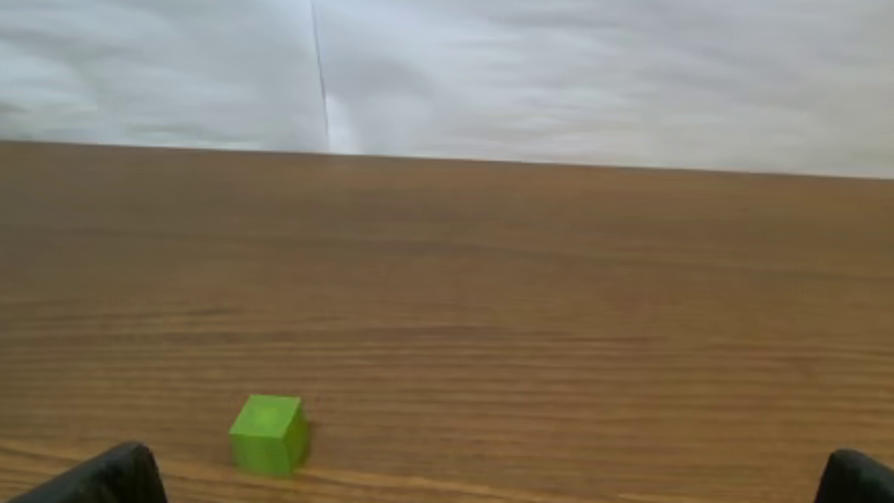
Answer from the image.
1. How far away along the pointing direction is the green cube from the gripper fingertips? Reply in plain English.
Roughly 0.140 m ahead of the tips.
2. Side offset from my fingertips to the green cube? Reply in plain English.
0.110 m to the left, more or less.
